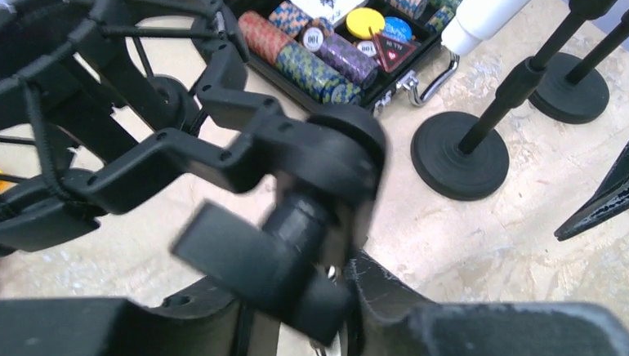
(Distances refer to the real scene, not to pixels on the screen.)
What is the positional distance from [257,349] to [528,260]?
0.35 meters

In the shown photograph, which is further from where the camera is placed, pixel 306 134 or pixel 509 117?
pixel 509 117

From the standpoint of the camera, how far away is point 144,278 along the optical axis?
0.32 metres

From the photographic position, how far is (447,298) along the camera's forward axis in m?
0.33

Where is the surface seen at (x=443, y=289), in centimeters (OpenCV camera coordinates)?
(12.4, 10.7, 33.1)

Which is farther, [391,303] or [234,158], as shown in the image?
[234,158]

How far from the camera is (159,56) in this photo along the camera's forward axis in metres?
0.44

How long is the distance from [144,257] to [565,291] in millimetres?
408

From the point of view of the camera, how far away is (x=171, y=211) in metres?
0.35

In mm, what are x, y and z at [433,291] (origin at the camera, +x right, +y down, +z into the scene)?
(113, 108, 330)

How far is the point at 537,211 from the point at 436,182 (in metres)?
0.12

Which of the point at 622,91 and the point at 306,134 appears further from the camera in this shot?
the point at 622,91

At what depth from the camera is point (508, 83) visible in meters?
0.28

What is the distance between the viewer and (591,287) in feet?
1.10

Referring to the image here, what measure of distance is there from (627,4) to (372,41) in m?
0.39

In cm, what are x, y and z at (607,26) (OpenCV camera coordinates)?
(44.0, -22.8, 50.1)

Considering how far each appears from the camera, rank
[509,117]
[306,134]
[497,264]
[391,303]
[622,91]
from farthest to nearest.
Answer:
[622,91] → [509,117] → [497,264] → [306,134] → [391,303]

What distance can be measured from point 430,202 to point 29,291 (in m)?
0.38

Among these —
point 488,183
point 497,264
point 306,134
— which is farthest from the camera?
point 488,183

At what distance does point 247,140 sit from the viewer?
125 millimetres

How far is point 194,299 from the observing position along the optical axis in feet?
0.24

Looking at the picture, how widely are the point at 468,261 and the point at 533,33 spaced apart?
0.37 metres

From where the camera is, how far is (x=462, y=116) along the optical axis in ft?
1.31
